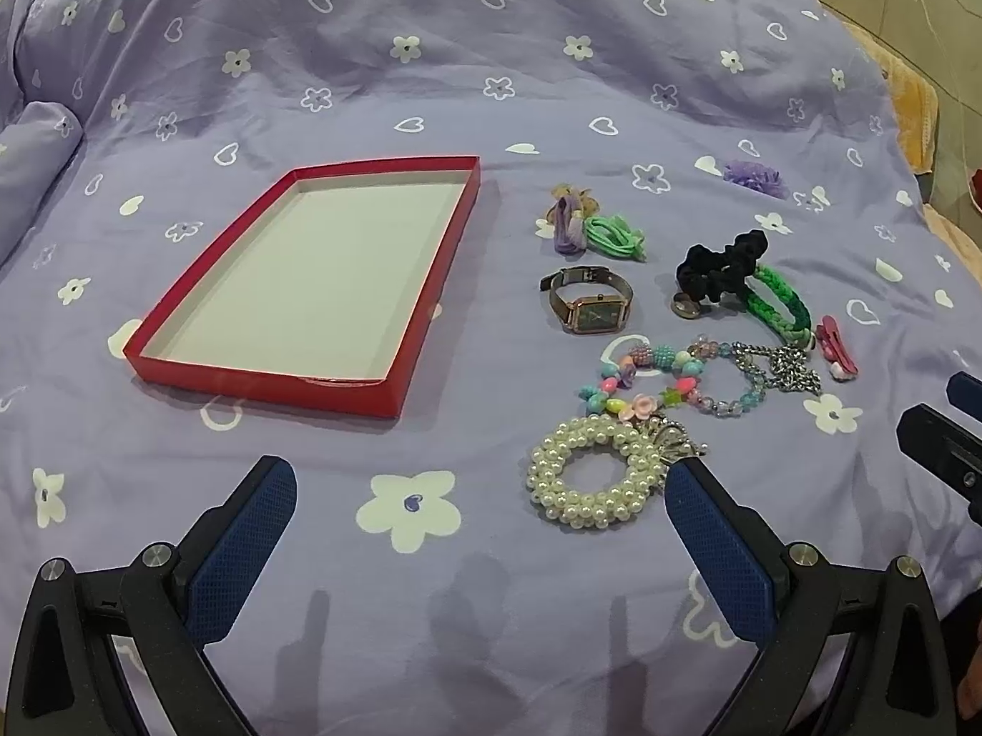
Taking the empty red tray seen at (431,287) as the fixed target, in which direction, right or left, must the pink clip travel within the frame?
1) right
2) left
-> 2
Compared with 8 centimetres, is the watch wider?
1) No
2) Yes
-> 1
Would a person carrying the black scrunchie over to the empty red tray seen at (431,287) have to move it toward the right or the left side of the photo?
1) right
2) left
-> 2
